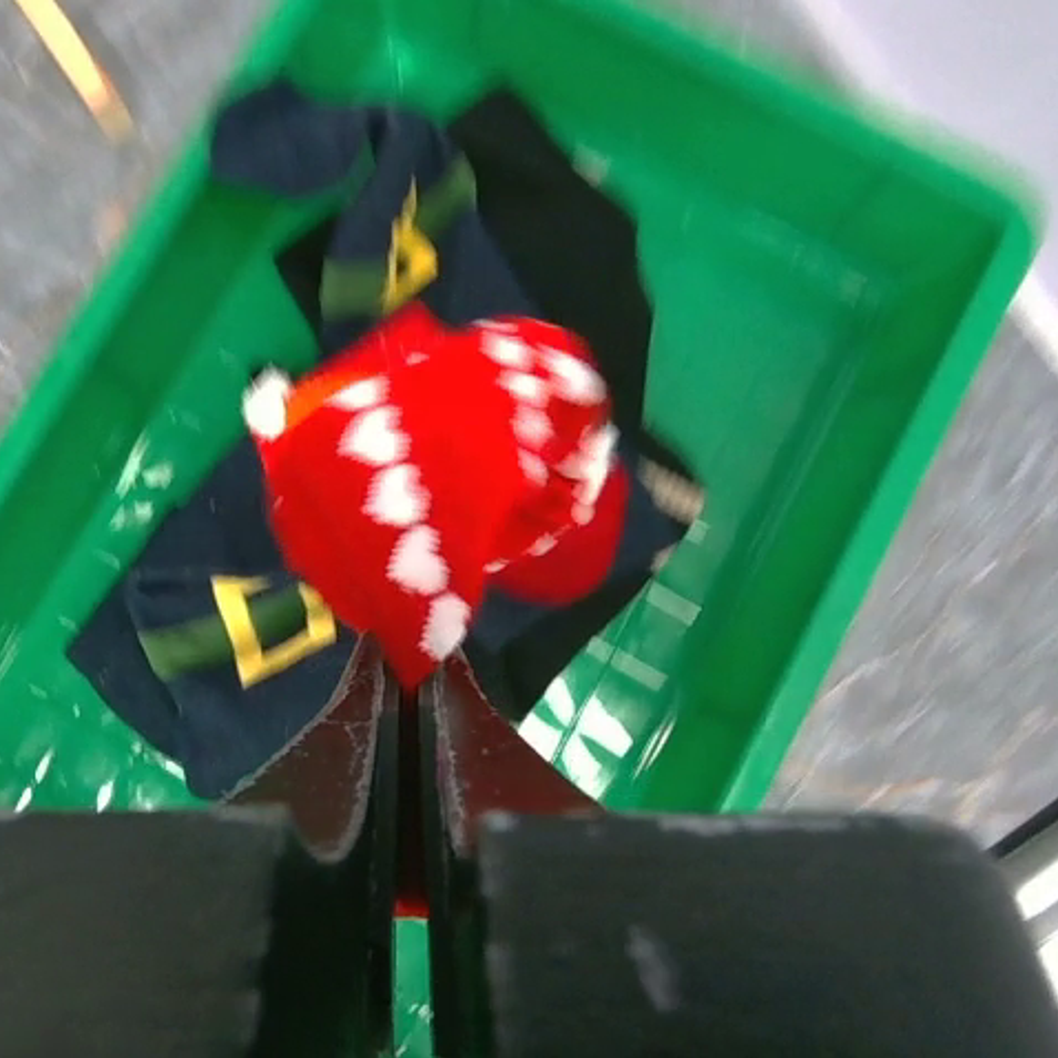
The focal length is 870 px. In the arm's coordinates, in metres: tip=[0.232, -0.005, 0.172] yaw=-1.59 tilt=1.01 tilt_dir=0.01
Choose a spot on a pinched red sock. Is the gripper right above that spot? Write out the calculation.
Pinched red sock: pixel (441, 474)
Going straight down, the gripper lands at: (433, 656)
Gap right in the picture ≈ 0.005 m
Gap up in the picture ≈ 0.026 m
Picture right, in the arm's axes = (cos(yaw), sin(yaw)) = (cos(-1.59), sin(-1.59)) = (-0.019, -1.000)
Picture up, in the arm's axes = (-sin(yaw), cos(yaw)) = (1.000, -0.019)
Move = gap right × picture right + gap up × picture up = 0.005 × (-0.019, -1.000) + 0.026 × (1.000, -0.019) = (0.026, -0.005) m
Goal = tip + move = (0.232, -0.005) + (0.026, -0.005) = (0.258, -0.010) m
Length of the move = √(0.026² + (-0.005)²) = 0.026 m
Lined up (within 0.02 m)? 0.026 ≥ 0.02, so no
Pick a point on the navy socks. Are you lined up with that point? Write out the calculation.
Navy socks: pixel (277, 642)
Going straight down, the gripper lands at: (433, 656)
Gap right in the picture ≈ -0.047 m
Gap up in the picture ≈ 0.004 m
Picture right, in the arm's axes = (cos(yaw), sin(yaw)) = (cos(-1.59), sin(-1.59)) = (-0.019, -1.000)
Picture up, in the arm's axes = (-sin(yaw), cos(yaw)) = (1.000, -0.019)
Move = gap right × picture right + gap up × picture up = -0.047 × (-0.019, -1.000) + 0.004 × (1.000, -0.019) = (0.005, 0.047) m
Goal = tip + move = (0.232, -0.005) + (0.005, 0.047) = (0.237, 0.042) m
Length of the move = √(0.005² + 0.047²) = 0.047 m
Lined up (within 0.02 m)? 0.047 ≥ 0.02, so no
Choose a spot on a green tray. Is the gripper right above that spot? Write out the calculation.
Green tray: pixel (12, 556)
Going straight down, the gripper lands at: (433, 656)
Gap right in the picture ≈ -0.135 m
Gap up in the picture ≈ 0.031 m
Picture right, in the arm's axes = (cos(yaw), sin(yaw)) = (cos(-1.59), sin(-1.59)) = (-0.019, -1.000)
Picture up, in the arm's axes = (-sin(yaw), cos(yaw)) = (1.000, -0.019)
Move = gap right × picture right + gap up × picture up = -0.135 × (-0.019, -1.000) + 0.031 × (1.000, -0.019) = (0.034, 0.134) m
Goal = tip + move = (0.232, -0.005) + (0.034, 0.134) = (0.266, 0.129) m
Length of the move = √(0.034² + 0.134²) = 0.138 m
Lined up (within 0.02 m)? 0.138 ≥ 0.02, so no
